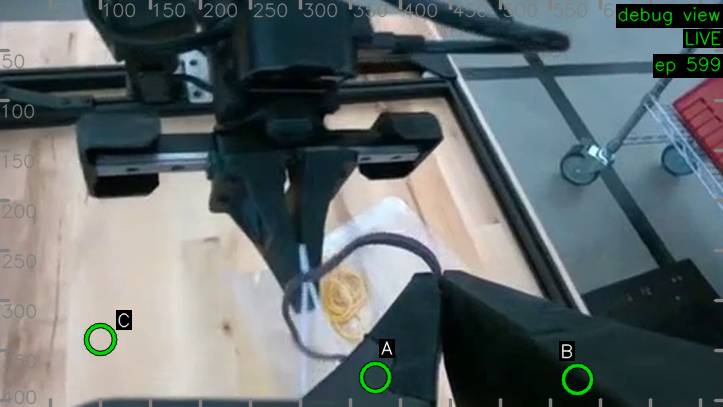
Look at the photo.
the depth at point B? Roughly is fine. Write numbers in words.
Five centimetres
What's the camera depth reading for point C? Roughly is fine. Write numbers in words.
Forty-four centimetres
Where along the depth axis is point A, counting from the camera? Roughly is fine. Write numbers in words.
Six centimetres
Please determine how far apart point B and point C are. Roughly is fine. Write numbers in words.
Forty-seven centimetres
